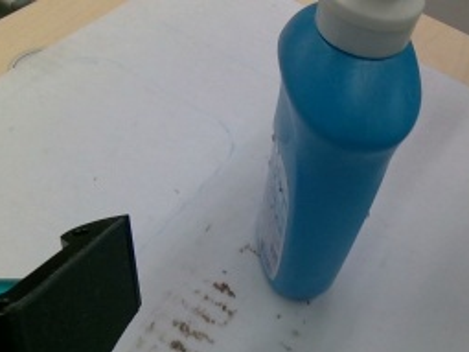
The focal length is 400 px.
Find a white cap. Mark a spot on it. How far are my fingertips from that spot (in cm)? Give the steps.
Where the fingertips would meet: at (324, 247), depth ~ 11.4 cm
White cap: at (366, 26), depth ~ 11.7 cm
Ahead = object depth - fingertip depth = 11.7 - 11.4 = 0.3 cm
Right of the fingertips ~ 1.3 cm
Down from the fingertips ~ -6.5 cm
Straight-line distance = sqrt(ahead**2 + right**2 + down**2) = sqrt(0.3**2 + 1.3**2 + (-6.5)**2) = 6.6 cm
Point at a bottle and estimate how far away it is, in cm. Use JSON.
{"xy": [348, 102], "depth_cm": 13.1}
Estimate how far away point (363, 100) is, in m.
0.130
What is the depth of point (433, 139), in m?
0.355
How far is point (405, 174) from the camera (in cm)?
33.1
